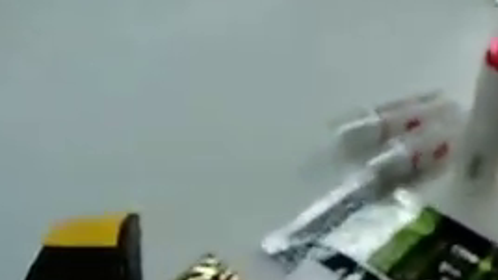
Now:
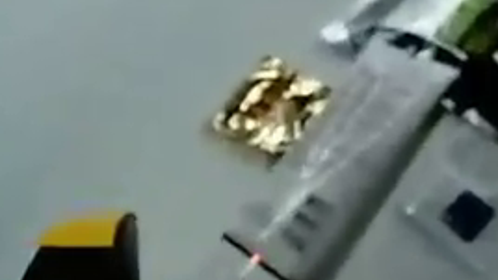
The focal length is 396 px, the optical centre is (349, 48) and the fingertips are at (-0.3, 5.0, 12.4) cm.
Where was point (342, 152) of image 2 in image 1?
out of view
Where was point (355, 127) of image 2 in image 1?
out of view
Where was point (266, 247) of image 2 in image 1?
out of view
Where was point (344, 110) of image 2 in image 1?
out of view
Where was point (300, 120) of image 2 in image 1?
out of view
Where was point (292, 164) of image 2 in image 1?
out of view
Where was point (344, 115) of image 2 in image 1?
out of view
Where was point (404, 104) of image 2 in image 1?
out of view
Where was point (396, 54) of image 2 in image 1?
[325, 276]
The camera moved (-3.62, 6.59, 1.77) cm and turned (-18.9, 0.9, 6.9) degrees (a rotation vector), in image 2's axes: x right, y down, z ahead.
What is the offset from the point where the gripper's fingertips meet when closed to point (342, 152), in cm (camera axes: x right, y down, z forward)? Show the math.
Match in image 1: out of view, so can't triangulate
Depth by eye ≈ 18.9 cm
Right of the camera = (x - centre x) × depth / focal length = (342 - 349) × 18.9 / 396 = -0.3 cm
Down from the camera = (y - centre y) × depth / focal length = (152 - 48) × 18.9 / 396 = 5.0 cm
From the fingertips = (right, down, depth) - fingertips = (-0.3, 5.0, 18.9) - (-0.3, 5.0, 12.4) = (0.0, 0.0, 6.5) cm
Is that point where the fingertips would close? no
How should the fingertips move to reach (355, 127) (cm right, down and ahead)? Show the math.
Match in image 1: out of view, so can't triangulate
Depth by eye ≈ 20.1 cm
Right of the camera = (x - centre x) × depth / focal length = (355 - 349) × 20.1 / 396 = 0.3 cm
Down from the camera = (y - centre y) × depth / focal length = (127 - 48) × 20.1 / 396 = 4.0 cm
From the fingertips = (right, down, depth) - fingertips = (0.3, 4.0, 20.1) - (-0.3, 5.0, 12.4) = (0.6, -1.0, 7.7) cm
Is that point where the fingertips would close? no
